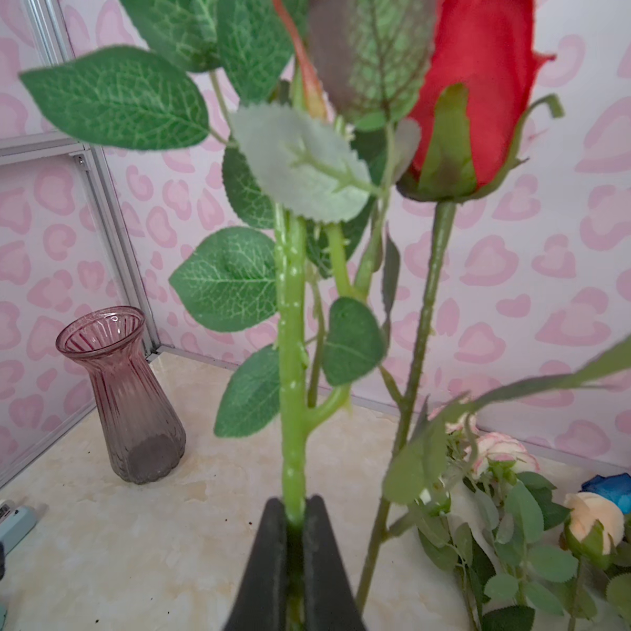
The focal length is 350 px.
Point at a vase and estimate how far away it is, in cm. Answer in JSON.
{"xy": [138, 458], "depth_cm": 47.2}
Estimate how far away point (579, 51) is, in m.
0.32
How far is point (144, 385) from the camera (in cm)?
44.7
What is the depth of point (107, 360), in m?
0.40
